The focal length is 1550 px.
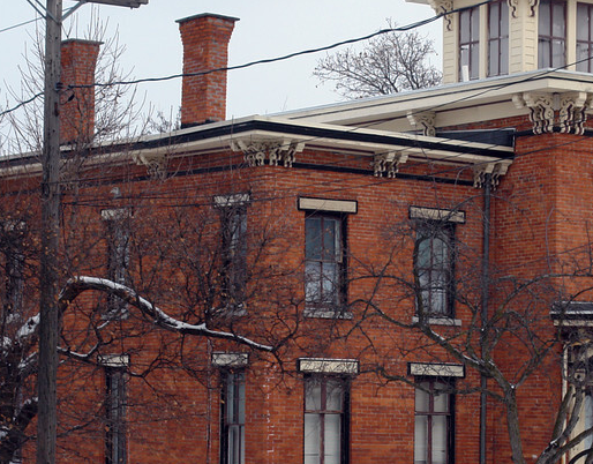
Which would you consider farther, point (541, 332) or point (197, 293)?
point (541, 332)

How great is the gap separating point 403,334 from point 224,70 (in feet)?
21.8

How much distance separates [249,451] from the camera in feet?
89.6

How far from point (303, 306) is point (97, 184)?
13.6ft

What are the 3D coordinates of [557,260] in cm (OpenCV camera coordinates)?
(462, 50, 2717)

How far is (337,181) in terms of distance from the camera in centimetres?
2781

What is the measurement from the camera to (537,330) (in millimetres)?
27597

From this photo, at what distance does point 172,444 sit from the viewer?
29.5 m

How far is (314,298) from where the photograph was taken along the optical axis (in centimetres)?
2738

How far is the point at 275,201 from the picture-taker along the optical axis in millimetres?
26811

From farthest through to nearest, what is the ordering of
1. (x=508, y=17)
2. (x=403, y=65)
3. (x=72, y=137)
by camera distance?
(x=403, y=65), (x=508, y=17), (x=72, y=137)

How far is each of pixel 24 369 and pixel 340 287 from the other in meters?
6.80

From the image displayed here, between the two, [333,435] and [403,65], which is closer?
[333,435]

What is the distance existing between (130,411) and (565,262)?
857 cm

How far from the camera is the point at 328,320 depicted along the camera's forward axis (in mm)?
26851

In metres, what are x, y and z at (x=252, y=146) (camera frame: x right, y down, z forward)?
(-0.76, -1.48, 26.76)

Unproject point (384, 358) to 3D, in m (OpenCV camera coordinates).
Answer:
(1.61, 2.31, 28.19)

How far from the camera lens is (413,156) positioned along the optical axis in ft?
93.1

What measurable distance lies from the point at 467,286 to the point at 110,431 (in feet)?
25.3

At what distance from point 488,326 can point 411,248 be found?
3.65 metres

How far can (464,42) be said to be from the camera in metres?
33.6

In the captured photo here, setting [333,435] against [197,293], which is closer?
[197,293]

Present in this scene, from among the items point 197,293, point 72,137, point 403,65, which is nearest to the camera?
point 197,293
